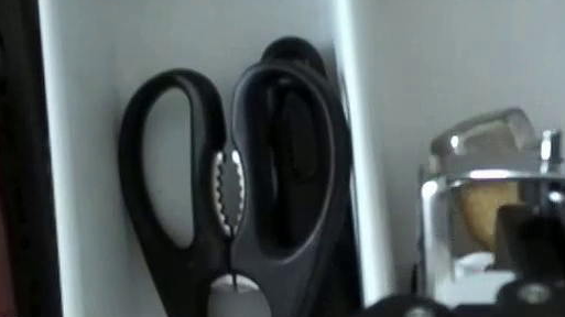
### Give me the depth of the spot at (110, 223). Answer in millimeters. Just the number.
273

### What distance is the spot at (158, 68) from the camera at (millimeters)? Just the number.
291

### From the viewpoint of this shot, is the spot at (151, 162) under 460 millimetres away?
yep

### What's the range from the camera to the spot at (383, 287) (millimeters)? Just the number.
241

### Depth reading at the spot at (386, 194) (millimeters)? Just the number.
271

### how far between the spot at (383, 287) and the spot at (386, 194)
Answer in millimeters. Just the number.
41

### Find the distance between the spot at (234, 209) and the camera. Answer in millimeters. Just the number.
269

